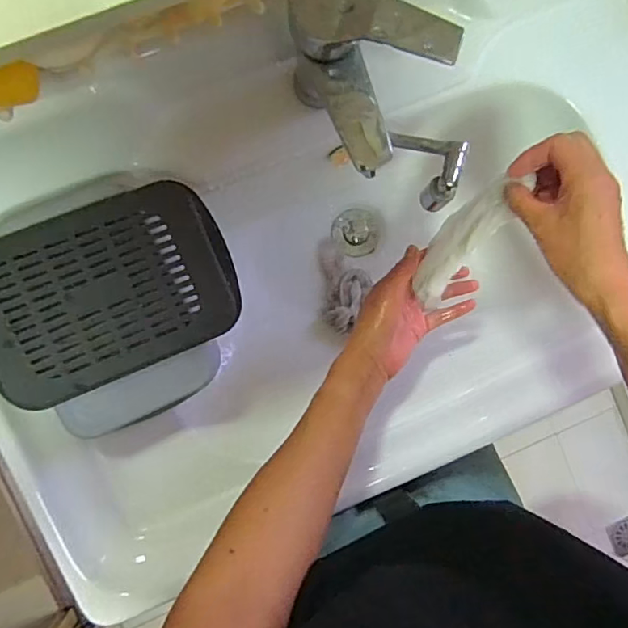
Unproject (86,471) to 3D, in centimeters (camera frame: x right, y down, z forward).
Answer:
(-22.1, 15.4, 54.6)

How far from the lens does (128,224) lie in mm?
473

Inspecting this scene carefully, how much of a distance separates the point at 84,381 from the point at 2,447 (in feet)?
0.38

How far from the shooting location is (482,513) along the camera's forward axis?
1.215 feet

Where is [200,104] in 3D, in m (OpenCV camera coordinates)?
(-0.103, -0.194, 0.495)

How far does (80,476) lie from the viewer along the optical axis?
54.3cm

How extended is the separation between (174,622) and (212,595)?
0.03 m

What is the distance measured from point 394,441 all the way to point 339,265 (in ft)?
0.75

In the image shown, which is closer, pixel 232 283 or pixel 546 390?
pixel 232 283

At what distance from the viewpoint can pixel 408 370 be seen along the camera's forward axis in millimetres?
608

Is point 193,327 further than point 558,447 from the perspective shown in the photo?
No

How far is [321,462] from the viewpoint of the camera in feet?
1.39

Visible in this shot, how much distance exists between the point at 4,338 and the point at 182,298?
0.15 meters

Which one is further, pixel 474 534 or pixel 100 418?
pixel 100 418

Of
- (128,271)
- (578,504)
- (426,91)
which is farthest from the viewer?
(578,504)

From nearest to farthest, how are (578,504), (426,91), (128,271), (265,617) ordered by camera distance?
(265,617) < (128,271) < (426,91) < (578,504)

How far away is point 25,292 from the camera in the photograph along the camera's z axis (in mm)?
463

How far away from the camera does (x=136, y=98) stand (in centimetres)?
48.2

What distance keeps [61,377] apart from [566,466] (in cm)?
135.9

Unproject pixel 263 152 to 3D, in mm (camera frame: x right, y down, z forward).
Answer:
(-50, -164, 538)

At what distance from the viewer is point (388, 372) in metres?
0.50

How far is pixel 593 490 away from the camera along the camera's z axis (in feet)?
4.55

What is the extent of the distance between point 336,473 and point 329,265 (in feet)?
0.99
